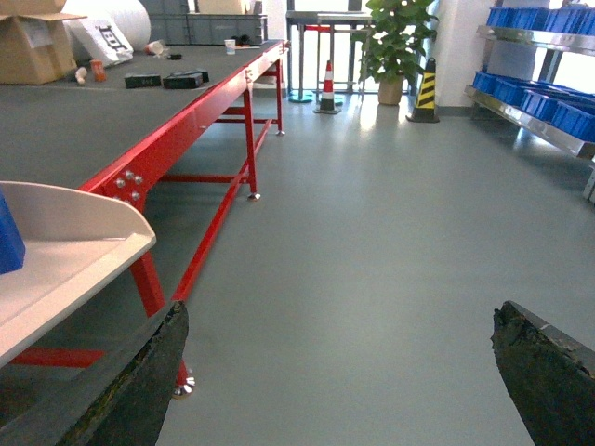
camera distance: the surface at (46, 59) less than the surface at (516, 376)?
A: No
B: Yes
A
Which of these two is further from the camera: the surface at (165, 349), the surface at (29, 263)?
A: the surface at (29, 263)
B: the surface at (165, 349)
A
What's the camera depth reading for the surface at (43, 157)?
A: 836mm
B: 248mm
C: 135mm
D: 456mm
A
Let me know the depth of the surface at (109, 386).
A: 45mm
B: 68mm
B
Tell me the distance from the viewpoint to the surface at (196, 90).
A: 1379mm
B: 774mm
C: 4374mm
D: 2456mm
A
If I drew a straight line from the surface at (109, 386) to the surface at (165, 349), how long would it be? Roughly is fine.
18mm.
